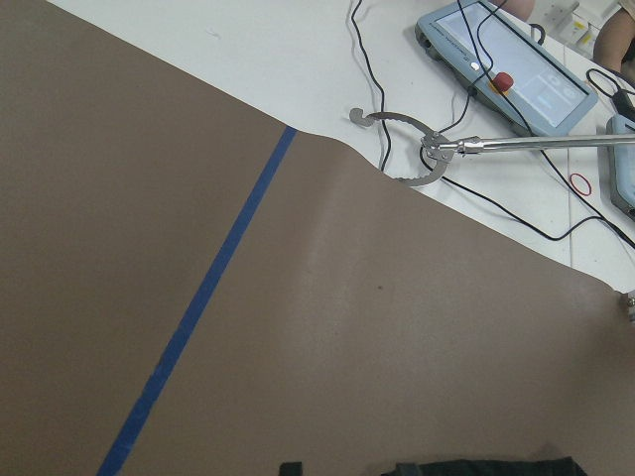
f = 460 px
Input: Please report the distance between the lens and the spot at 236,22. Use mm.
Output: 631
Input: How far do you reckon the spot at 236,22 is from the spot at 355,308? Use mm.
Output: 471
Input: What is the distance between the camera and the spot at 467,296? Use mm.
Output: 395
Input: nearer the camera? the spot at 434,92 or the spot at 418,279
Output: spot at 418,279
Input: What's the camera's distance to the spot at 355,308? Use mm.
Output: 351
